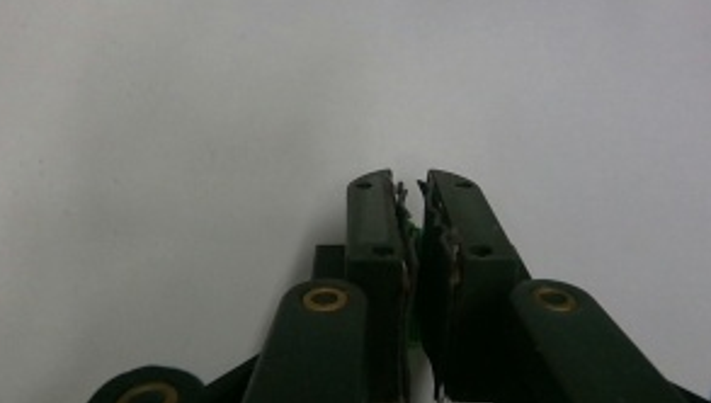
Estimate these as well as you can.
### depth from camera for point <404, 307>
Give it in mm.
76 millimetres

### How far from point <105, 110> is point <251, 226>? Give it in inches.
1.7 inches

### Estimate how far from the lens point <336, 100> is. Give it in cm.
12.3 centimetres

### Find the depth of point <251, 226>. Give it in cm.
11.0 centimetres

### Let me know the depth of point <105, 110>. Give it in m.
0.118 metres

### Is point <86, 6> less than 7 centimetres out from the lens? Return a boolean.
false

